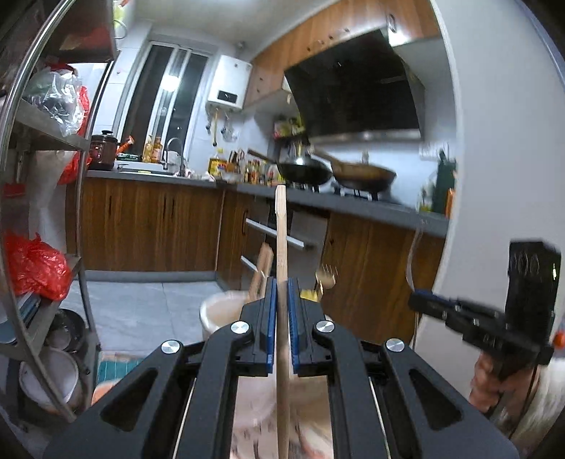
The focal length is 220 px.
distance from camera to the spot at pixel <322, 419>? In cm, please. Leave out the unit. 20.9
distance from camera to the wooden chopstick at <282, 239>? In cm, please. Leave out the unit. 15.0
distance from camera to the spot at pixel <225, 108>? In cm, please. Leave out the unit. 189.9
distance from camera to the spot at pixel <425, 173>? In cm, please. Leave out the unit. 93.5
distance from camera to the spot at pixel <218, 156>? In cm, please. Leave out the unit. 199.2
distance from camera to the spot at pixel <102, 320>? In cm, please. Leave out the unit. 84.5
